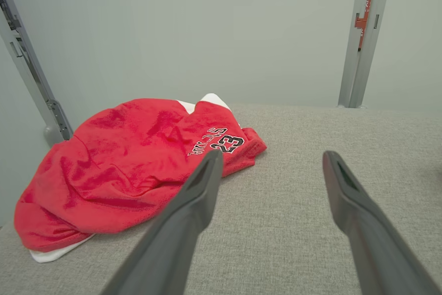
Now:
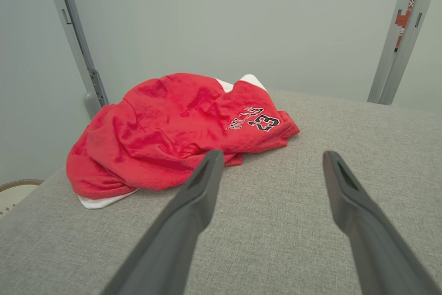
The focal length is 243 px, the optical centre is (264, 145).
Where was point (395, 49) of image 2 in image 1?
[358, 49]
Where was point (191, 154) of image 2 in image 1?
[149, 188]
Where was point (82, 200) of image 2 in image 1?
[33, 254]
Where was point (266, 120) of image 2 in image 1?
[230, 140]
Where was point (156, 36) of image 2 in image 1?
[117, 60]
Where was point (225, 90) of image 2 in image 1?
[188, 111]
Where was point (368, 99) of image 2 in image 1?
[338, 105]
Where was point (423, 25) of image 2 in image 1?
[382, 26]
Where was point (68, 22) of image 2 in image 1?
[18, 54]
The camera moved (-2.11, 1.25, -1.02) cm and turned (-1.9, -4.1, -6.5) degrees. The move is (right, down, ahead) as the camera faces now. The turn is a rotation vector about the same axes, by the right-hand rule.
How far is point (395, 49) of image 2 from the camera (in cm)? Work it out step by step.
In image 1: (358, 49)
Lens distortion: small
With the camera's turn undone = (358, 49) rotated by (1.9, 4.1, 6.5) degrees = (391, 49)
Disparity in x = 391 − 395 = -4 px, too small to triangulate
Depth ≈ 65.3 cm
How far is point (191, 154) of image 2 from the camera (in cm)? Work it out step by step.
In image 1: (149, 188)
Lens distortion: small
With the camera's turn undone = (149, 188) rotated by (1.9, 4.1, 6.5) degrees = (167, 167)
Disparity in x = 167 − 191 = -24 px
Pixels from centre = 167 − 264 = -97 px
Depth = (focal length × move right − pixels from centre × move ahead) / disparity = (243 × (-2.11) − (-97) × (-1.02)) / (-24) = (-512.73 − 98.94) / (-24) = -611.67 / (-24) = 25.5 cm
